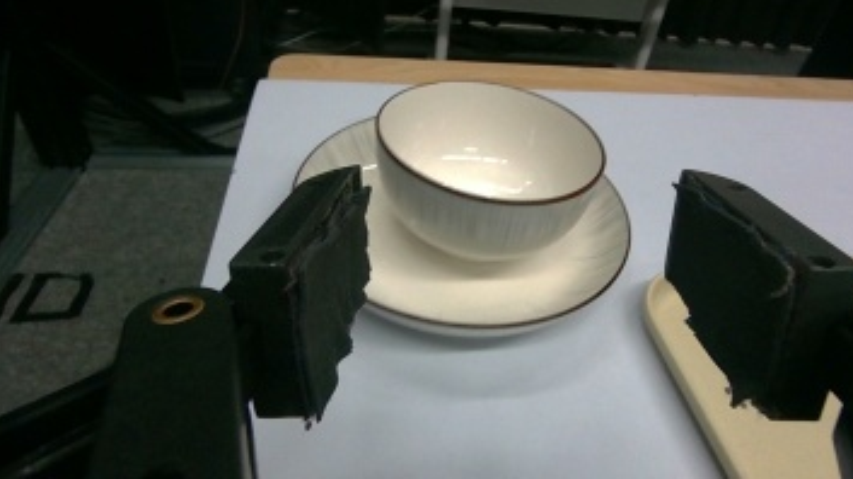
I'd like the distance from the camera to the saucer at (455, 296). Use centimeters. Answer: 25.6 cm
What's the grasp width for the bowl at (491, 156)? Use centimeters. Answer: 10.7 cm
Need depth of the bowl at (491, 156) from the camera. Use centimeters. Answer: 31.7 cm
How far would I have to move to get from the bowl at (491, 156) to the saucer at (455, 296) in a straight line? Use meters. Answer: 0.097 m
